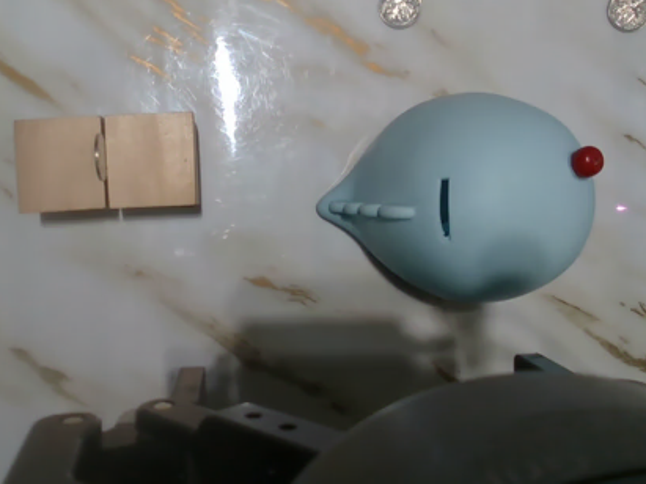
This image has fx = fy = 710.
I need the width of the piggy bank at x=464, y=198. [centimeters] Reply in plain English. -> The width of the piggy bank at x=464, y=198 is 11.0 cm.
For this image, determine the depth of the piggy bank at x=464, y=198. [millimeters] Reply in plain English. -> Along the camera's viewing axis, the piggy bank at x=464, y=198 is 319 mm out.
